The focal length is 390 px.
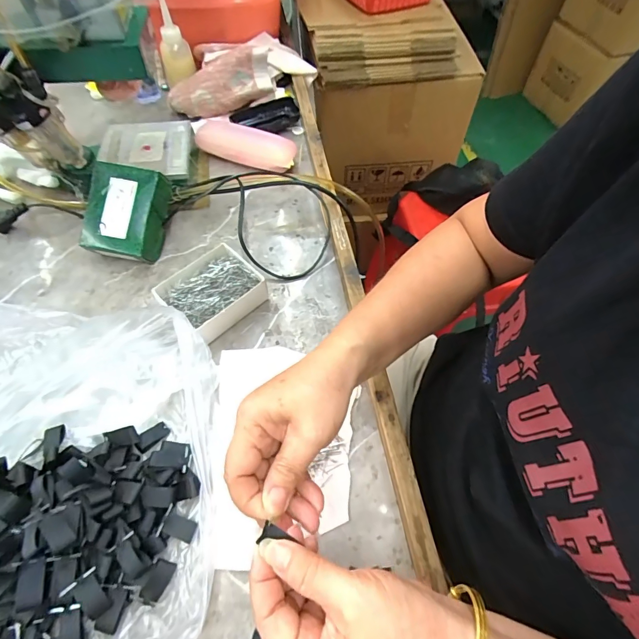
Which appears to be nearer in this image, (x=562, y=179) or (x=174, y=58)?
(x=562, y=179)

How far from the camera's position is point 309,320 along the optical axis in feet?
1.487

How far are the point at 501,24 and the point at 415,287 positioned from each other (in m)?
1.666

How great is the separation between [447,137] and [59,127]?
0.692 m

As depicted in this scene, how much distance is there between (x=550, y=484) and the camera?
0.230 meters

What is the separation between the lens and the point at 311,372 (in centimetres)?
26.1

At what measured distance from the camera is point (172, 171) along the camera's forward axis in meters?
0.505

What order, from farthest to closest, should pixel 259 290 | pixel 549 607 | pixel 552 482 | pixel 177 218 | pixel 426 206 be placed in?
pixel 426 206
pixel 177 218
pixel 259 290
pixel 549 607
pixel 552 482

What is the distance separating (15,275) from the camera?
474 millimetres

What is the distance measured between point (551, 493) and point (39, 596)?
362 millimetres

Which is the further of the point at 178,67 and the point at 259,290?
the point at 178,67

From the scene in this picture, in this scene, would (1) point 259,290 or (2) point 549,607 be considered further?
(1) point 259,290

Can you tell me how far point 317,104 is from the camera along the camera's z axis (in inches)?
28.21

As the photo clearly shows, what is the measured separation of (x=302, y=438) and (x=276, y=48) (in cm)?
63.6

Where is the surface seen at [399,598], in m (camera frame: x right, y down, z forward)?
(0.040, 0.142, 0.196)

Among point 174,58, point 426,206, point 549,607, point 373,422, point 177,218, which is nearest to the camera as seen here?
point 549,607

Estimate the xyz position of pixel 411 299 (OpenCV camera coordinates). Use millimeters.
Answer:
(75, -16, 315)

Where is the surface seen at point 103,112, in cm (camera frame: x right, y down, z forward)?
(-35.8, -34.3, 64.1)

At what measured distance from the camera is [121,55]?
1.288ft

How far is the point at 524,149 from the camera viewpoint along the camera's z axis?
149.9 centimetres

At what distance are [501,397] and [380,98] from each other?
63.8cm

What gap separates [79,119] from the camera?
638mm

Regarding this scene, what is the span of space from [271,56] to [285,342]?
0.475 meters
